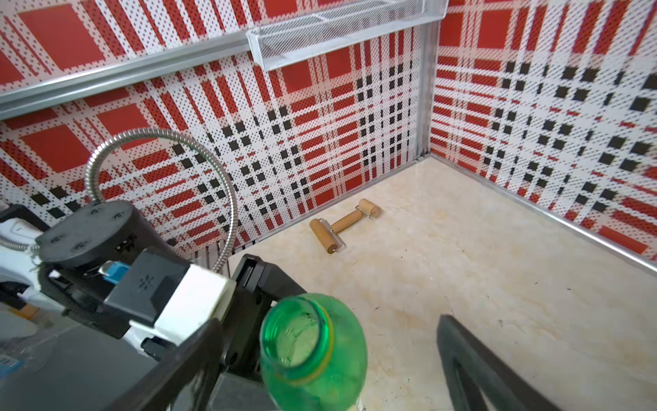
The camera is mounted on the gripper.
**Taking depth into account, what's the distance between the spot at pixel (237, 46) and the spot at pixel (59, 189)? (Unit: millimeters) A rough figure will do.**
435 millimetres

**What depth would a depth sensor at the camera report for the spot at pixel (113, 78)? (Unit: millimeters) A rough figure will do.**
397 millimetres

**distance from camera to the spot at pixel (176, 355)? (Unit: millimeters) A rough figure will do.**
72 millimetres

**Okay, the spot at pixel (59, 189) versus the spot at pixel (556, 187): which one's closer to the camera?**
The spot at pixel (59, 189)

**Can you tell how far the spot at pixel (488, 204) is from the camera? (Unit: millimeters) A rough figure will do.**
596 millimetres

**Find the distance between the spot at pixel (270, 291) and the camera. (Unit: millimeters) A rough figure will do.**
182 millimetres

